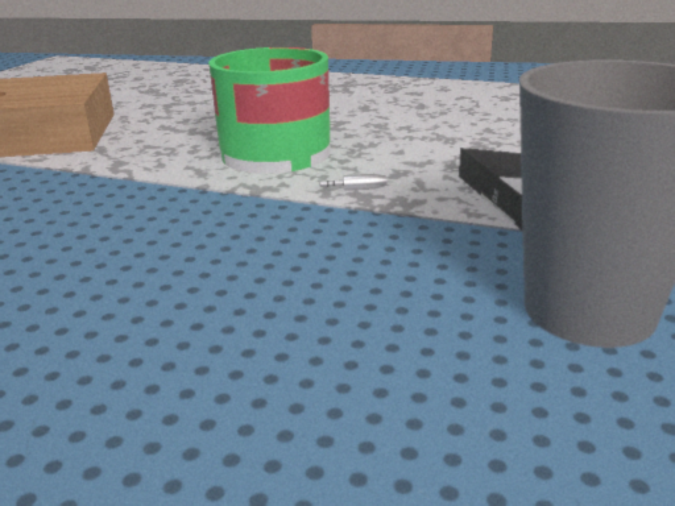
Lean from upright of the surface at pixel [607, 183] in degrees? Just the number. 7
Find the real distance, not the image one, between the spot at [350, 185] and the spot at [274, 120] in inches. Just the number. 2.5
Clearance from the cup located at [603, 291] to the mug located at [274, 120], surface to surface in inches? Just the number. 6.8
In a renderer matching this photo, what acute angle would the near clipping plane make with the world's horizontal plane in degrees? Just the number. 62
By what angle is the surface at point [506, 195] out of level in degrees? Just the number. 90
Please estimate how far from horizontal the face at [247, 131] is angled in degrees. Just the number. 89
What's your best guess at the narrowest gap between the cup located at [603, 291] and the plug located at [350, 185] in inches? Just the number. 4.8
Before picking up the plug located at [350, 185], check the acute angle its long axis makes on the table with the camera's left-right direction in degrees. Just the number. 4
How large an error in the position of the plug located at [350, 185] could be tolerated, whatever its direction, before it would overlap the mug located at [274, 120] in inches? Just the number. 1.4
